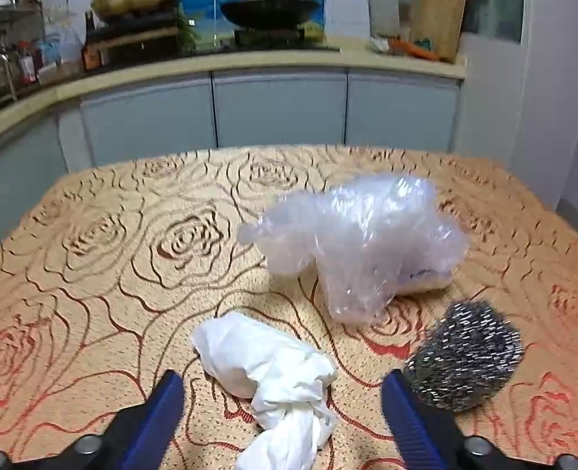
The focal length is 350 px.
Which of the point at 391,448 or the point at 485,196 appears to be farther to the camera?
the point at 485,196

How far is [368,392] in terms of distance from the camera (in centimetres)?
16.2

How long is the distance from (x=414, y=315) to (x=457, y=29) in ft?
3.430

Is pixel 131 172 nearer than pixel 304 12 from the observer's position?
Yes

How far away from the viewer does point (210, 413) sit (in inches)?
5.95

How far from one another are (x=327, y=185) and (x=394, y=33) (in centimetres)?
122.9

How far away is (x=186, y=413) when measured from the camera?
0.150 m

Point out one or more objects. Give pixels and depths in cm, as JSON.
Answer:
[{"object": "table", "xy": [66, 309], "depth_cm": 20.9}]

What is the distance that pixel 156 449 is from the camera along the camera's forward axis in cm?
8.0

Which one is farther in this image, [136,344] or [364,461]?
[136,344]

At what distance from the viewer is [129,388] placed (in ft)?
0.525

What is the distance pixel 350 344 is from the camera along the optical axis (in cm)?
18.9

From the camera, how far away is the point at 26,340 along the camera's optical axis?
7.20 inches

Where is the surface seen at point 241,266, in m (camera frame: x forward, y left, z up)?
(0.248, 0.034, -0.022)

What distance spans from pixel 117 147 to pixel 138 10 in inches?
17.72

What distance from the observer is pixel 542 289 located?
227mm

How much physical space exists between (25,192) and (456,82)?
3.928ft

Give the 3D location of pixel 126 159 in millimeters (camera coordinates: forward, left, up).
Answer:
(886, 447, 222)
